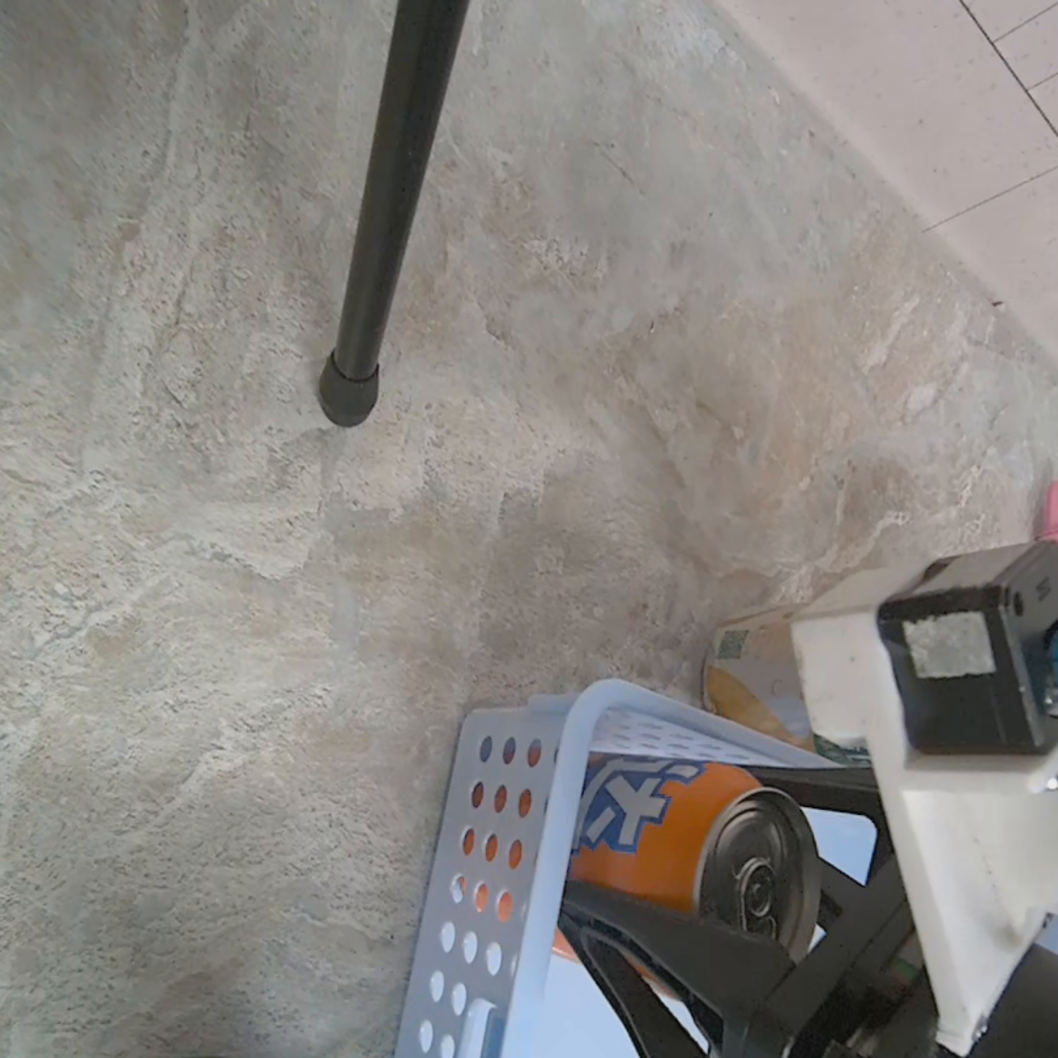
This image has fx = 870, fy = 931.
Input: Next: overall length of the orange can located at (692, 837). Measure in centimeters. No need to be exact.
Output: 7 cm.
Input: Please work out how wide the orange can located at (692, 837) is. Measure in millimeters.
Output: 41 mm.
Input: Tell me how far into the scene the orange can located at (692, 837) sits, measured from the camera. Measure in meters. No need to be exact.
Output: 0.23 m.
